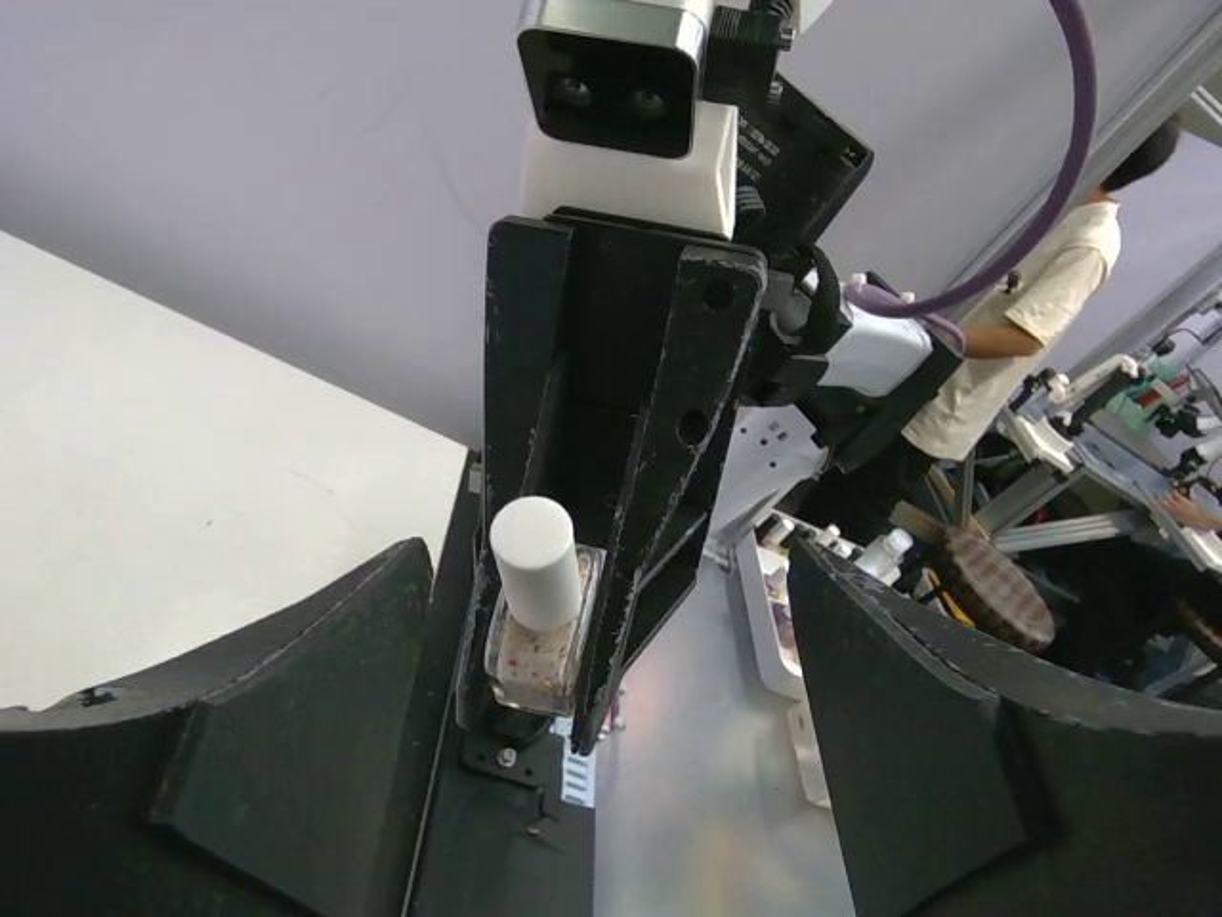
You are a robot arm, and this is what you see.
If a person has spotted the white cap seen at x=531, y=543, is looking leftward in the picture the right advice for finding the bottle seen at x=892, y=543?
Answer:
No
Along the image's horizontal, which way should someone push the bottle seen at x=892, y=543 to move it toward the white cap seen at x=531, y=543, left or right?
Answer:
Left
